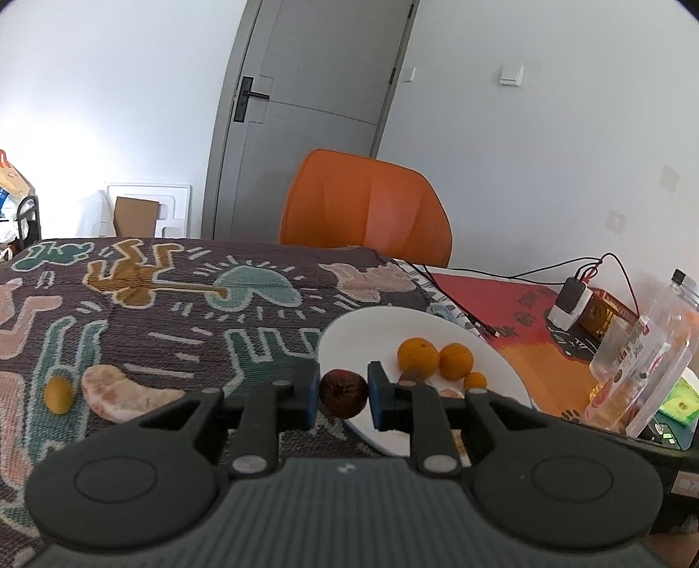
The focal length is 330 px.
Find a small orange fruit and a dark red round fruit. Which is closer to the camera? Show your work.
Small orange fruit: at (455, 358), depth: about 30.9 cm
Dark red round fruit: at (343, 389), depth: about 12.5 cm
Depths: 12.5 < 30.9
Answer: dark red round fruit
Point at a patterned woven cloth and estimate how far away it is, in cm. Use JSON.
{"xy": [183, 314], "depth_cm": 30.9}
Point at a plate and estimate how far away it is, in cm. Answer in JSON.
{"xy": [362, 336], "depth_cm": 31.6}
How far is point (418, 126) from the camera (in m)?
1.374
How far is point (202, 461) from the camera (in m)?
0.056
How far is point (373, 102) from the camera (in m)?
1.559
